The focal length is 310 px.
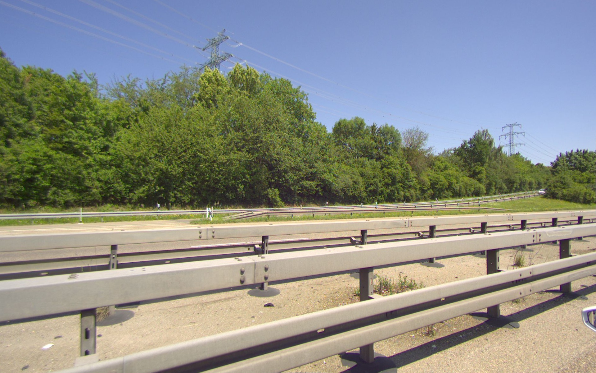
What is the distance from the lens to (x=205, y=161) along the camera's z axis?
3106 centimetres

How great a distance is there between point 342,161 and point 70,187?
37.3m

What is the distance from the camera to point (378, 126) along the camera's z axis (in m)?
58.0

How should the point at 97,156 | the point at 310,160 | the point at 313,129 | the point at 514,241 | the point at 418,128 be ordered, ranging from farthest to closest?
the point at 418,128, the point at 313,129, the point at 310,160, the point at 97,156, the point at 514,241

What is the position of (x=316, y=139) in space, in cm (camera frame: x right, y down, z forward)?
(248, -713, 4568)

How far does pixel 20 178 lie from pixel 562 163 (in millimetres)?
95280

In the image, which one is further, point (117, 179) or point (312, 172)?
point (312, 172)

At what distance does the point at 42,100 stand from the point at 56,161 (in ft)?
30.8

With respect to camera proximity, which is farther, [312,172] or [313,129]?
[313,129]

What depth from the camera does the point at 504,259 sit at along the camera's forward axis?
6.97m

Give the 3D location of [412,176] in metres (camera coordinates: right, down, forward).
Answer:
(21.12, -2.27, 57.55)

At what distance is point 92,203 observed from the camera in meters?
27.1

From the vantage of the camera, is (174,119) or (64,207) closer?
(64,207)

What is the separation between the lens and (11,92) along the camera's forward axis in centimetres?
2557

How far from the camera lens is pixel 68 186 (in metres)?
26.1

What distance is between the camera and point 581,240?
394 inches

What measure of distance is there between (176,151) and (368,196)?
31160mm

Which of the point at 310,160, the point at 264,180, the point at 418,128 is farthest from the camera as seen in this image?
the point at 418,128

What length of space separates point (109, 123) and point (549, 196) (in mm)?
80242

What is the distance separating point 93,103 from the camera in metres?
28.3

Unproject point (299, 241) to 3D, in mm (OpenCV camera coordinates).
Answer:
(-34, 1656, 10104)

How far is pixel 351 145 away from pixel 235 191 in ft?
85.6

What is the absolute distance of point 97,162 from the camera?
27.7 metres
